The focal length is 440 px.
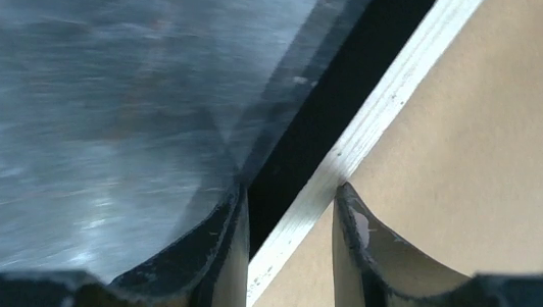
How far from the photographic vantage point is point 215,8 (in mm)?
106

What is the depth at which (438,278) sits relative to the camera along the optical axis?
0.071m

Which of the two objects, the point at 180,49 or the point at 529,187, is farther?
the point at 529,187

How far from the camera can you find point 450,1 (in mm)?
112

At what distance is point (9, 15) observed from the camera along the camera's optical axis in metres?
0.090

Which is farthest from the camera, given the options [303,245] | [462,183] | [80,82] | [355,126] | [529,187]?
[529,187]

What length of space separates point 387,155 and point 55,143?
11.0 centimetres

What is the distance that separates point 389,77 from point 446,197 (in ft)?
0.345

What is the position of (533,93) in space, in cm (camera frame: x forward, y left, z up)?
(18.2, -11.3, 2.6)

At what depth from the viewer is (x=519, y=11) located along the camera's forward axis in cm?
14.7

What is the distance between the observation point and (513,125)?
19.2cm

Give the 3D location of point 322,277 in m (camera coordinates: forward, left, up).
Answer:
(0.200, -0.023, -0.056)

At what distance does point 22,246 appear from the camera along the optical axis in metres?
0.131

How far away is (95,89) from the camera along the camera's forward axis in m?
0.108

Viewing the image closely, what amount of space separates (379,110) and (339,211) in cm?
3.2

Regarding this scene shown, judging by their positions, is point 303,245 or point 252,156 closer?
point 252,156

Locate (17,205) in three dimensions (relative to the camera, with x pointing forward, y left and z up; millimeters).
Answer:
(121, 67, -14)

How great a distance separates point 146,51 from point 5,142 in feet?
0.130

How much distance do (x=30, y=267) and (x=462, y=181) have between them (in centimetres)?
17.5

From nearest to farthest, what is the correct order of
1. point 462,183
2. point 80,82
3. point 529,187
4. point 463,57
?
point 80,82 < point 463,57 < point 462,183 < point 529,187

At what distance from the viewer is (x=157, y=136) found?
0.406ft

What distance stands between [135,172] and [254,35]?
5.2cm
